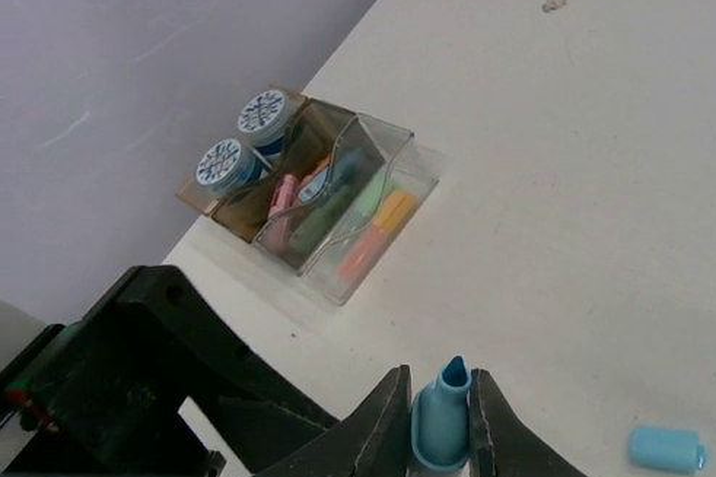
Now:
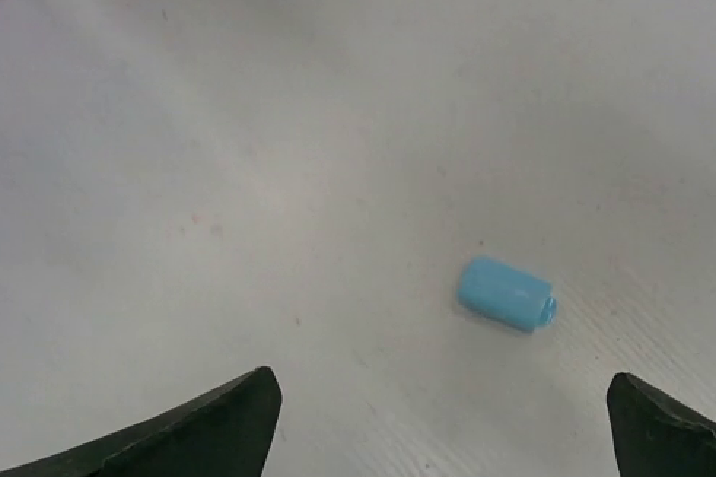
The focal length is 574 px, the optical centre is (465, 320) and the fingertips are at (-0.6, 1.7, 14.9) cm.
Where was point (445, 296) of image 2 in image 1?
[620, 461]
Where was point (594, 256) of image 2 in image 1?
out of view
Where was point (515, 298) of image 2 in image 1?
[673, 449]
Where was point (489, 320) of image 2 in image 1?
[657, 470]
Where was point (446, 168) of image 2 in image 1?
[598, 374]
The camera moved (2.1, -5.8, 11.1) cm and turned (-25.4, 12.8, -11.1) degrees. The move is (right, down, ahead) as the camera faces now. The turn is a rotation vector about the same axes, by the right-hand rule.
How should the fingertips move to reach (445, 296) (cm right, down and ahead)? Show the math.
In image 1: (620, 461)
Lens distortion: small
With the camera's turn undone = (620, 461) rotated by (25.4, -12.8, 11.1) degrees = (482, 216)
Parallax in y = 216 - 296 = -80 px
Pixels from centre = 216 - 320 = -104 px
Depth = (focal length · move down - pixels from centre · move ahead) / parallax = (574 · (-5.8) - (-104) · 11.1) / (-80) = (-3329.2 - (-1154.4)) / (-80) = -2174.8 / (-80) = 27.2 cm
Right of the camera = (x - centre x) · depth / focal length = (445 - 465) · 27.2 / 574 = -0.9 cm
Down from the camera = (y - centre y) · depth / focal length = (296 - 320) · 27.2 / 574 = -1.1 cm
From the fingertips = (right, down, depth) - fingertips = (-0.9, -1.1, 27.2) - (-0.6, 1.7, 14.9) = (-0.3, -2.8, 12.3) cm
Is that point where the fingertips would close? no
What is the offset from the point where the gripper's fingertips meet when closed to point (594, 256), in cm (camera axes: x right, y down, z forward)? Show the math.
In image 1: out of view, so can't triangulate
Depth by eye ≈ 27.3 cm
Right of the camera = (x - centre x) · depth / focal length = (594 - 465) · 27.3 / 574 = 6.1 cm
Down from the camera = (y - centre y) · depth / focal length = (256 - 320) · 27.3 / 574 = -3.0 cm
From the fingertips = (right, down, depth) - fingertips = (6.1, -3.0, 27.3) - (-0.6, 1.7, 14.9) = (6.7, -4.7, 12.4) cm
Is that point where the fingertips would close? no
